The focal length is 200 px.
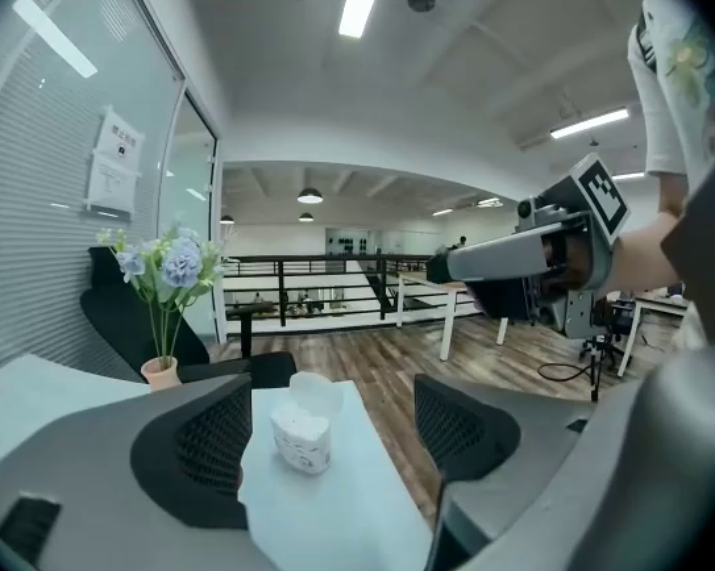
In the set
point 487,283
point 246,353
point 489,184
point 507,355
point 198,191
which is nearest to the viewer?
point 487,283

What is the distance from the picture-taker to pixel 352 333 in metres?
2.514

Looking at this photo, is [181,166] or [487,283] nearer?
[487,283]

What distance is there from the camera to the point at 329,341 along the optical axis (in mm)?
2262

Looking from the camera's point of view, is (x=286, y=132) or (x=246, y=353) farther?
(x=286, y=132)

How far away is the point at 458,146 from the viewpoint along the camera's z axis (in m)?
2.713

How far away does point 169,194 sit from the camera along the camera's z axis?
94.7cm

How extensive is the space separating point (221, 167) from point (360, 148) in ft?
5.721

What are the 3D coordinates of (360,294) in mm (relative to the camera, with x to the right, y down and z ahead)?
(44, 139, 3198)

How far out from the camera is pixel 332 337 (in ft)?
7.778

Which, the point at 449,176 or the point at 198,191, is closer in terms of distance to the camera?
the point at 198,191

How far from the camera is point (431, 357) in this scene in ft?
6.388

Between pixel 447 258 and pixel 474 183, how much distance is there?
3.795 m

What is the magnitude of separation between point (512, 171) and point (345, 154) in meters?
3.568

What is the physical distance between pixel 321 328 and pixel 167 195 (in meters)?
2.095

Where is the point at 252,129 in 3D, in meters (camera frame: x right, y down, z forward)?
(-1.251, -1.915, 1.824)

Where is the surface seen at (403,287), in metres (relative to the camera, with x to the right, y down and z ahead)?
(0.620, 0.028, 2.650)

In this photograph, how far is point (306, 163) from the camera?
7.154ft

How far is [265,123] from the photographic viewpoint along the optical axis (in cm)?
185.4

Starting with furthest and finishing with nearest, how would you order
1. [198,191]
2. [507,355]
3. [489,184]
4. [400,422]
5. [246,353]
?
[489,184] → [507,355] → [198,191] → [400,422] → [246,353]

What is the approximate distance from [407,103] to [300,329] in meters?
3.637

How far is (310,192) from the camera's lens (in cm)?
357.3

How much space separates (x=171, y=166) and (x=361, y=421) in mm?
1878
